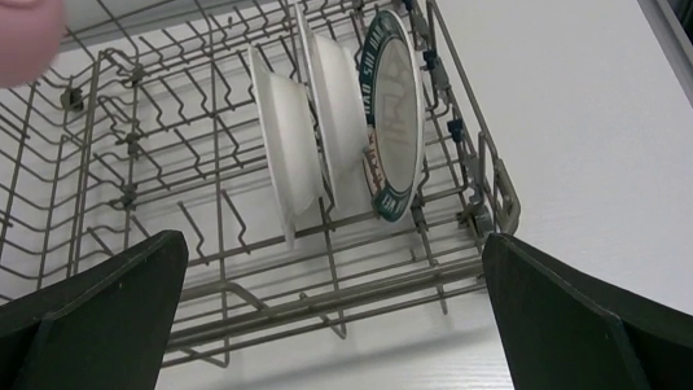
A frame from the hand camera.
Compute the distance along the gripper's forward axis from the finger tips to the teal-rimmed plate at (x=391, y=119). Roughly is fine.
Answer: about 26 cm
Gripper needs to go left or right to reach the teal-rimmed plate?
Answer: right
